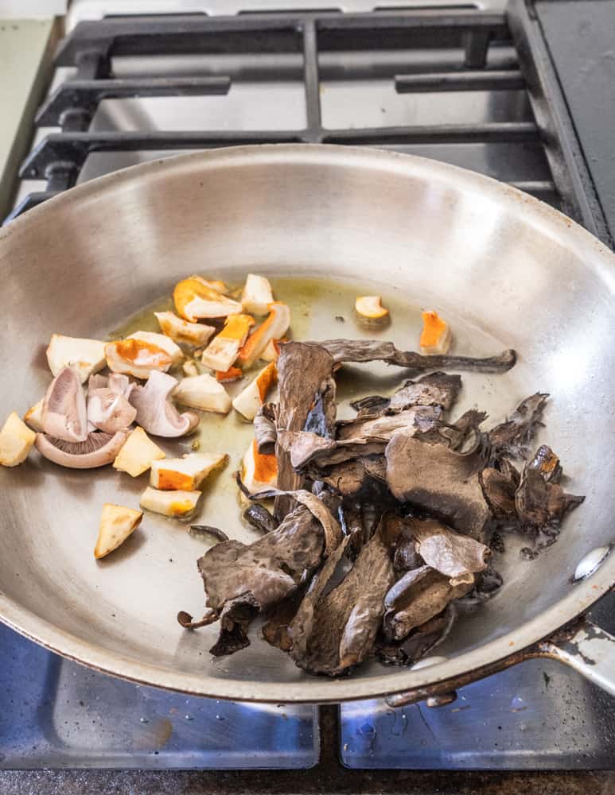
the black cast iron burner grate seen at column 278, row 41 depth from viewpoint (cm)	76.6
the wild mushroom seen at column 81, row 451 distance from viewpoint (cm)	54.6
